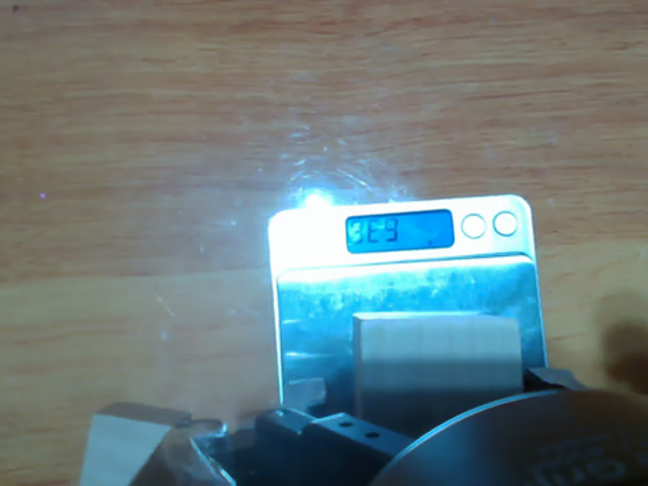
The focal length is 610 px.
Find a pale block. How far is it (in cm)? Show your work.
Position in the image: (438, 353)
Edges: (354, 374), (523, 374)
Size in the image = 523 - 354 = 169 px
Real size: about 4.8 cm
Depth = focal length * real size / size in the image = 610 * 4.8 / 169 = 17.3 cm
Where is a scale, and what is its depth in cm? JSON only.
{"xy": [402, 290], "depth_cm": 24.0}
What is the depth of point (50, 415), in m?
0.254
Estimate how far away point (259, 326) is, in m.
0.255
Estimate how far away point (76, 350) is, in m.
0.256
